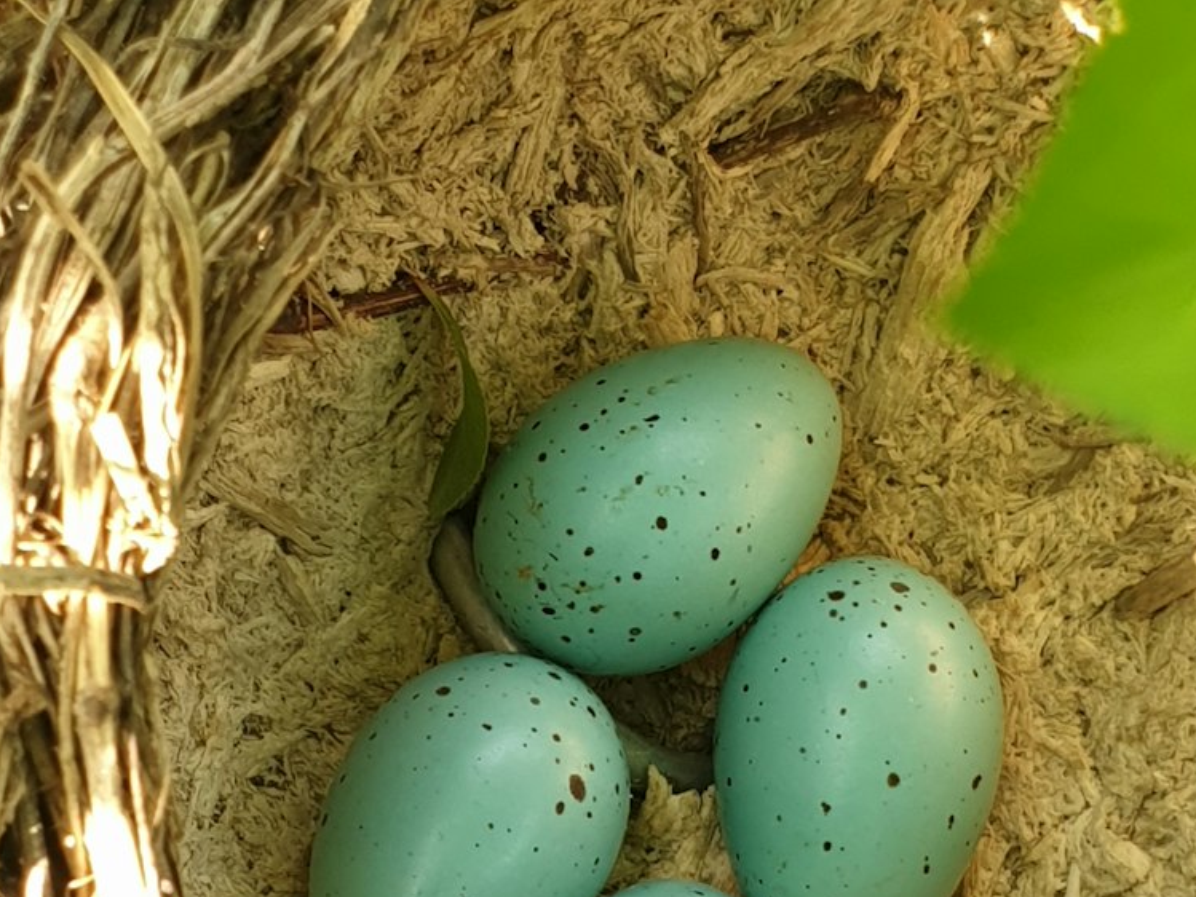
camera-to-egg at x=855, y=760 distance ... 0.18 m
